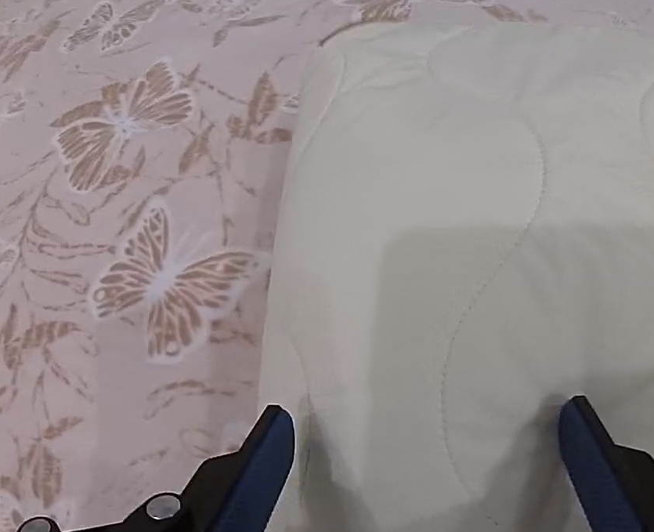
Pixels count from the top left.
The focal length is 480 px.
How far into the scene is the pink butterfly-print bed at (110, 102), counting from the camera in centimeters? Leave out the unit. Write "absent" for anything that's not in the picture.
37.3

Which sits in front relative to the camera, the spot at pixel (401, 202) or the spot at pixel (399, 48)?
spot at pixel (401, 202)

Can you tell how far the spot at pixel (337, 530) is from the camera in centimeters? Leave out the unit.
10.6

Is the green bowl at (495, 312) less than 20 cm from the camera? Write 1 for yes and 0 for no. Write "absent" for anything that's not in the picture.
absent

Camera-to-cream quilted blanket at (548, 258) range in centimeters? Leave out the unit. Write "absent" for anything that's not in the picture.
11.9

